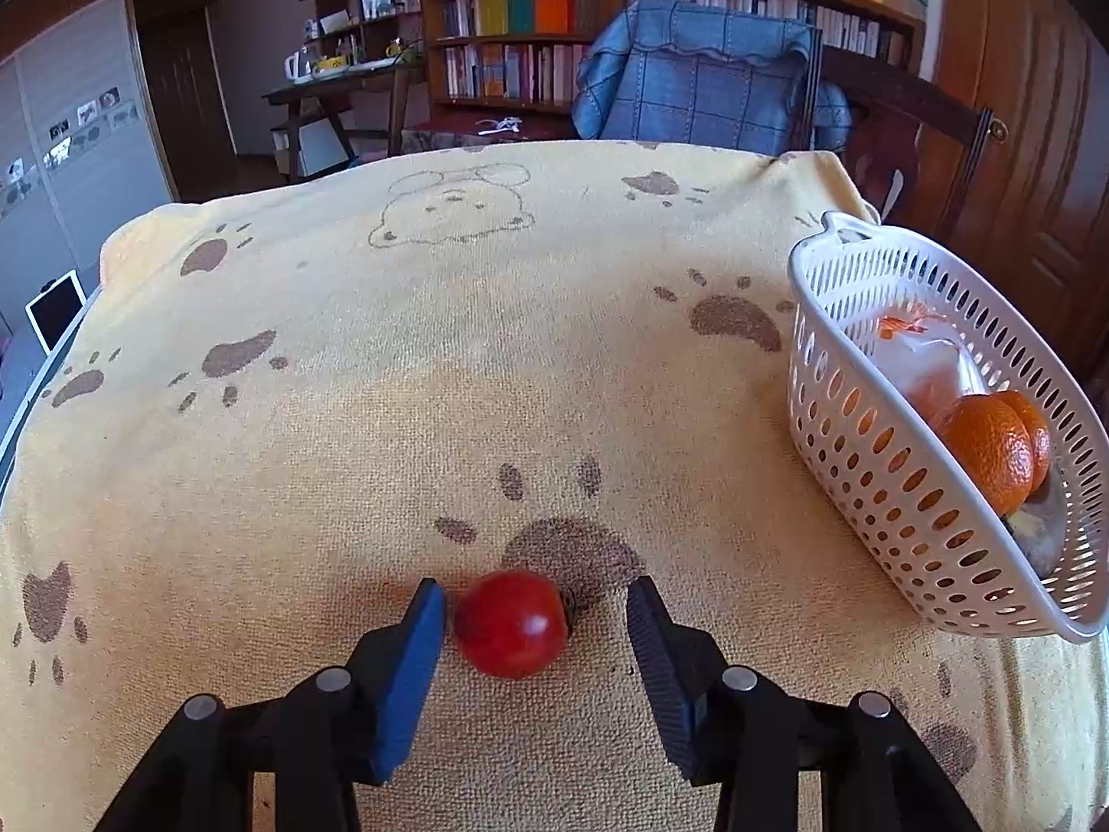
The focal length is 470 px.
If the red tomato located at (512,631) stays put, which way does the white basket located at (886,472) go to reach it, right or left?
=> left
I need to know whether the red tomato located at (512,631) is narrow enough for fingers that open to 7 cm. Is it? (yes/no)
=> yes
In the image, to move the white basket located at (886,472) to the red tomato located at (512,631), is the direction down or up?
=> down
